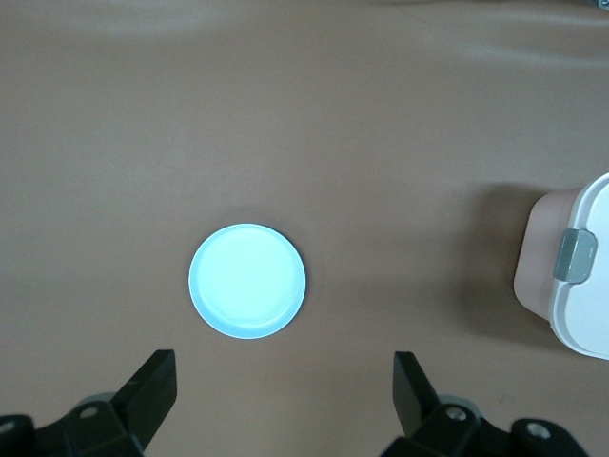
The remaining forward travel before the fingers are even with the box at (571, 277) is 28.2 centimeters.
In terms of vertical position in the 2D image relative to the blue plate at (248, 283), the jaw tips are further down.
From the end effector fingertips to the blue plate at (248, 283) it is 44.7 centimeters.
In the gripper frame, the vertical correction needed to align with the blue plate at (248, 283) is 5.9 centimeters down.
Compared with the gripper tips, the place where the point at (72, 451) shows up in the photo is lower.
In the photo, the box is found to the right of the gripper.
